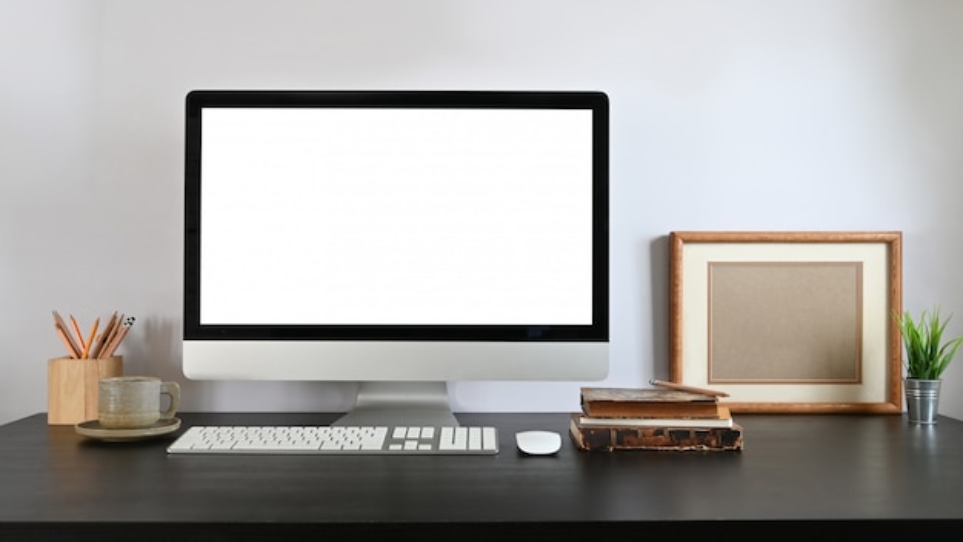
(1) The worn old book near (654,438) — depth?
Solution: 1.6 meters.
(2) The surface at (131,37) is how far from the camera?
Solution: 2.0 meters.
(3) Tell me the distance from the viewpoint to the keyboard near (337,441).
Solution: 1.6 meters.
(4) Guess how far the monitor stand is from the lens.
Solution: 1.8 meters.
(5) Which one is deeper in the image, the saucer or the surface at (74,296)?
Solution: The surface at (74,296).
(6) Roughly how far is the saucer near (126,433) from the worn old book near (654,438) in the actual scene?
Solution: 0.7 meters.
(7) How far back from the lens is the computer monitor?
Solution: 1.8 meters.
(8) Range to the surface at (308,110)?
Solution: 1.8 meters.
